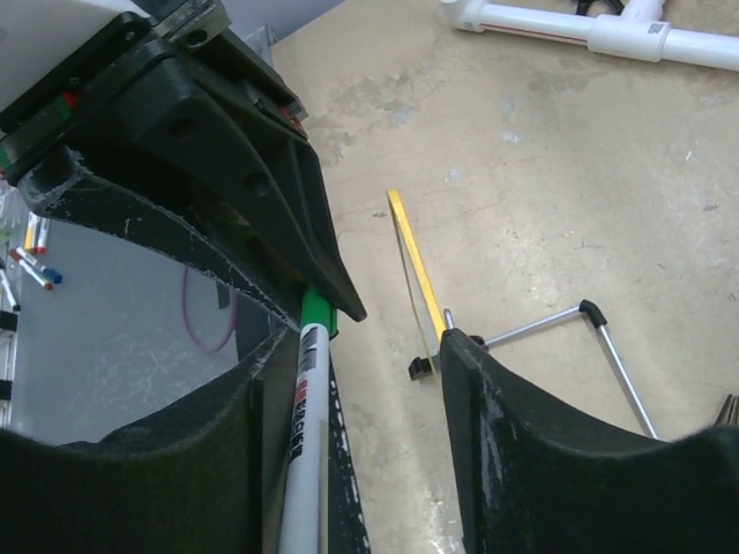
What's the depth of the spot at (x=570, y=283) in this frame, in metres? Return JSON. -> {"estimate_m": 0.439}
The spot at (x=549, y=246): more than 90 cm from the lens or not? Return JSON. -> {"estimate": false}
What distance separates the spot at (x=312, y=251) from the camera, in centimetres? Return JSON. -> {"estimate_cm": 19.2}
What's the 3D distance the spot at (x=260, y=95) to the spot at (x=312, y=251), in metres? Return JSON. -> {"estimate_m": 0.059}
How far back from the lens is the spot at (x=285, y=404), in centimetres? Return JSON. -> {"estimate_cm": 12.3}
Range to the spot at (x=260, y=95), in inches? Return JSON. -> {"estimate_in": 7.2}
